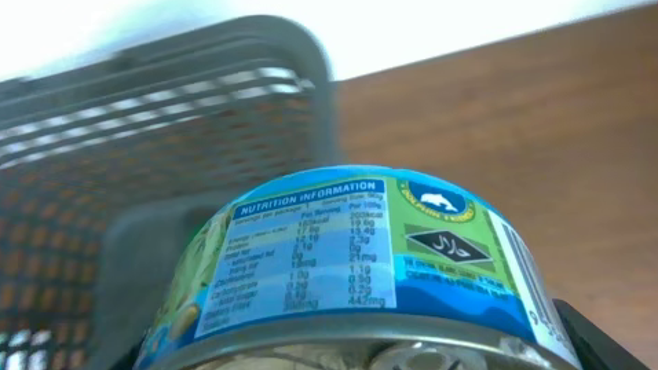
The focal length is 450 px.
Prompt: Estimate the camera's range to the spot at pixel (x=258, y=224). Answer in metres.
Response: 0.073m

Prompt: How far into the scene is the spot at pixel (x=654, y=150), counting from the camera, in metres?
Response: 0.470m

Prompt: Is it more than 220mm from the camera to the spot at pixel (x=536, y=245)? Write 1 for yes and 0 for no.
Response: 1

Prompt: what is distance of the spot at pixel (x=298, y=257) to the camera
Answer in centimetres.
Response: 6.4cm

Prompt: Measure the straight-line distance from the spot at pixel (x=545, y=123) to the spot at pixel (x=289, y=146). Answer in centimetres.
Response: 30.7cm

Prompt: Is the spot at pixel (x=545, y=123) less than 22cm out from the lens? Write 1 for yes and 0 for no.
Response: 0

